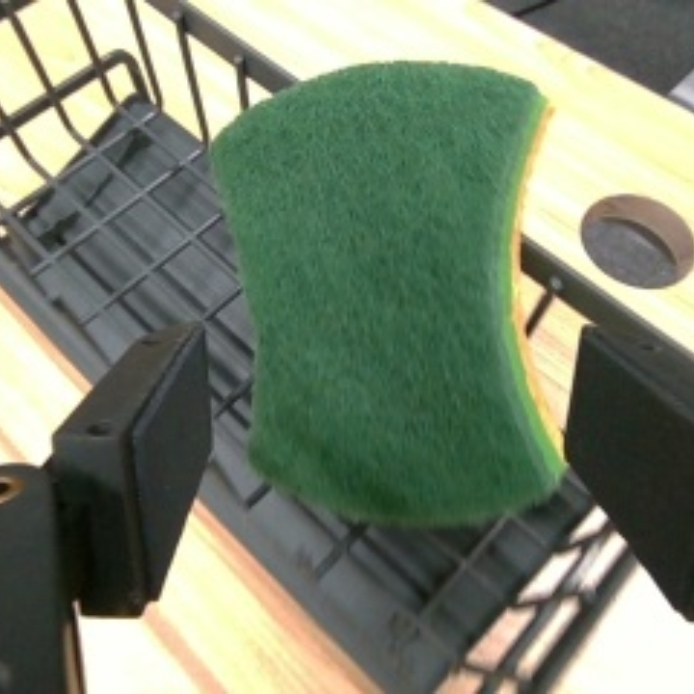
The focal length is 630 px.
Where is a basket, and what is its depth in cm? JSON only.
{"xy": [47, 105], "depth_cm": 22.4}
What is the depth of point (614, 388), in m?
0.091
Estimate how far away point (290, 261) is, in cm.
14.4
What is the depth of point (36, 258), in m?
0.235
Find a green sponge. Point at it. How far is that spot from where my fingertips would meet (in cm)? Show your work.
Where the fingertips would meet: at (386, 395), depth ≈ 11.2 cm
Green sponge: at (371, 166), depth ≈ 13.3 cm
Forward = object depth − fingertip depth = 13.3 − 11.2 = 2.1 cm
Right of the fingertips ≈ -0.1 cm
Down from the fingertips ≈ -4.7 cm
Straight-line distance = √(forward² + right² + down²) = √(2.1² + (-0.1)² + (-4.7)²) = 5.1 cm
